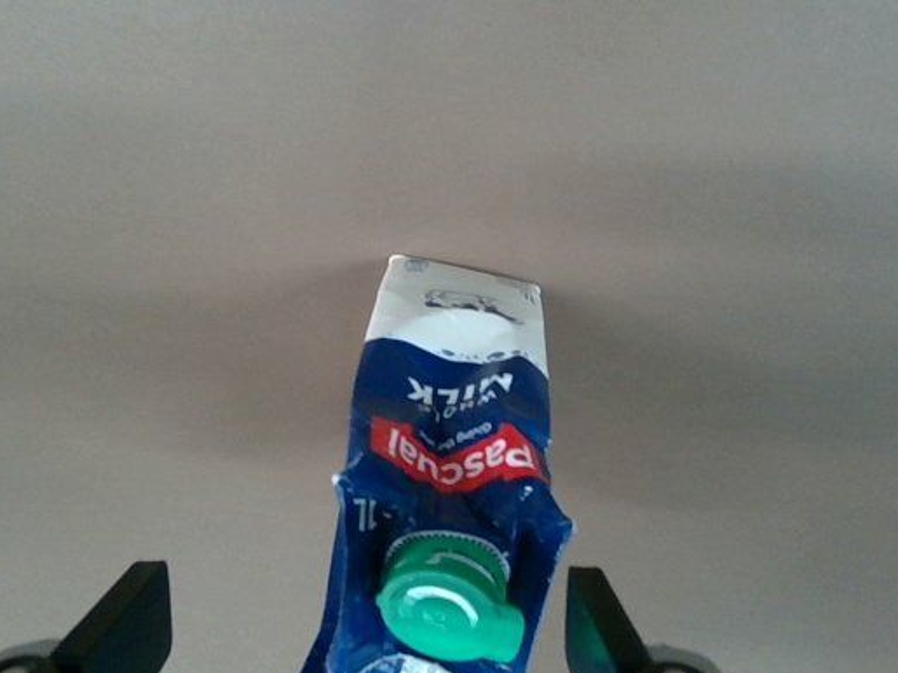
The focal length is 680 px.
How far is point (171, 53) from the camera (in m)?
0.302
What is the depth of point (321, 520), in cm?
39.6
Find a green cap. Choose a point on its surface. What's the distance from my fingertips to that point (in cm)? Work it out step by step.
Where the fingertips would meet: at (374, 583), depth ~ 16.4 cm
Green cap: at (443, 595), depth ~ 15.6 cm
Ahead = object depth - fingertip depth = 15.6 - 16.4 = -0.8 cm
Right of the fingertips ~ 1.6 cm
Down from the fingertips ~ 0.0 cm
Straight-line distance = sqrt(ahead**2 + right**2 + down**2) = sqrt((-0.8)**2 + 1.6**2 + 0.0**2) = 1.8 cm
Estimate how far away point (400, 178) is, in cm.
31.5
